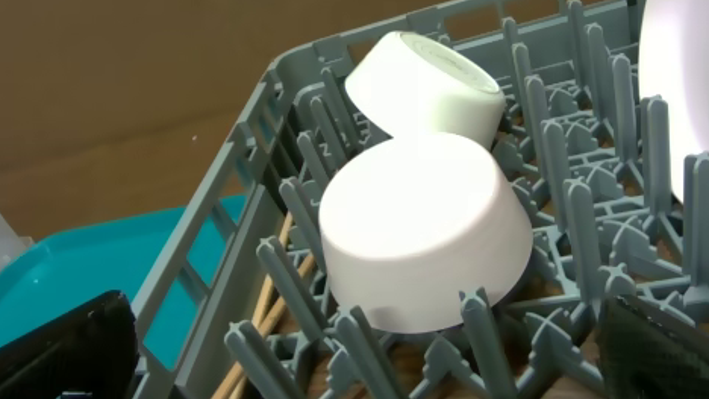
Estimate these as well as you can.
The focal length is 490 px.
How far are the pincers' tips from the wooden stick located at <274, 314> in m?
=> Estimated at 0.217 metres.
